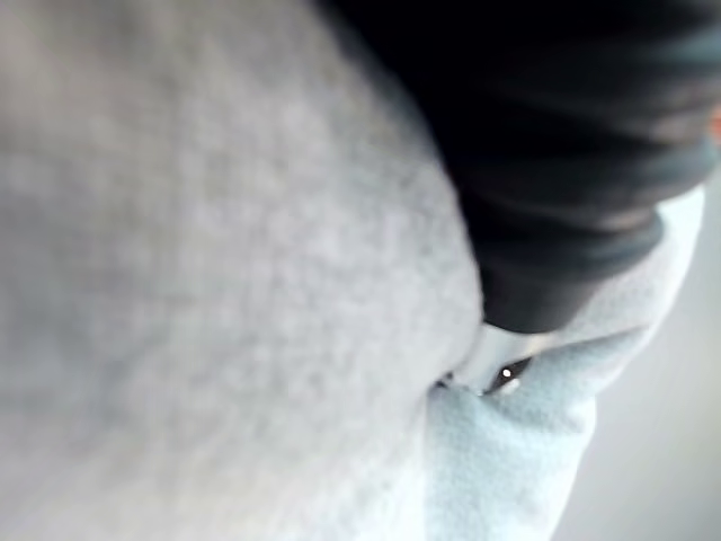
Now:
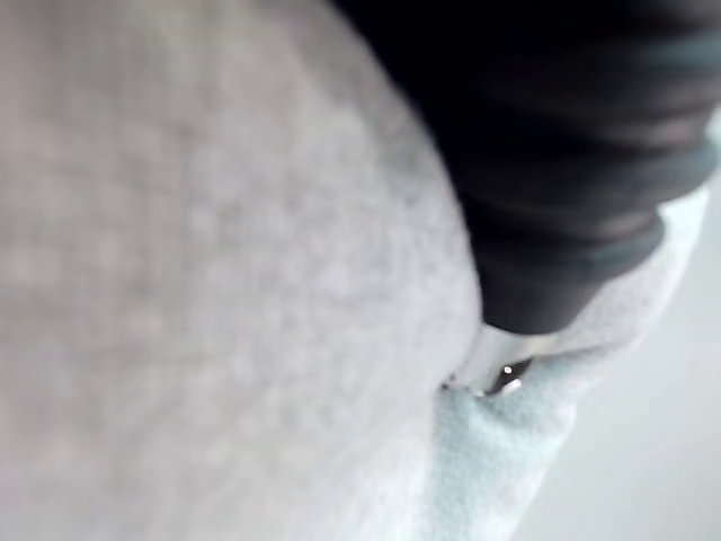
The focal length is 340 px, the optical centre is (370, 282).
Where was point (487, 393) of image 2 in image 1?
moved
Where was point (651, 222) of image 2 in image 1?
on the gripper
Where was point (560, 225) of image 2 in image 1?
on the gripper
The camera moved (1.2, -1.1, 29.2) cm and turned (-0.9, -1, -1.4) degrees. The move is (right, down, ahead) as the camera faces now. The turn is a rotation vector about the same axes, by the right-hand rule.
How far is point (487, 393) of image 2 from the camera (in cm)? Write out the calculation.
Same point in image 1: it moved, so can't triangulate
Estimated depth ≈ 9.4 cm
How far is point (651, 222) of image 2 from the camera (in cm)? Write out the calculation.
Same point in image 1: it moves with the camera, so can't triangulate
Estimated depth ≈ 6.5 cm
